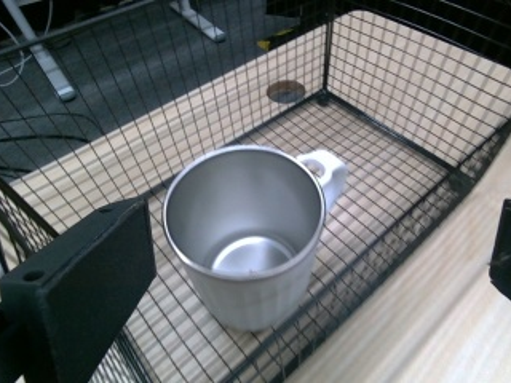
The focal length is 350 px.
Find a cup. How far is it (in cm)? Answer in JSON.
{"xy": [249, 203], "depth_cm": 25.6}
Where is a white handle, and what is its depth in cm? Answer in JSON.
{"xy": [320, 160], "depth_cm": 22.5}
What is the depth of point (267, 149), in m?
0.211
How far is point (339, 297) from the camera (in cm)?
26.6
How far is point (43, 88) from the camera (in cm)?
150.2
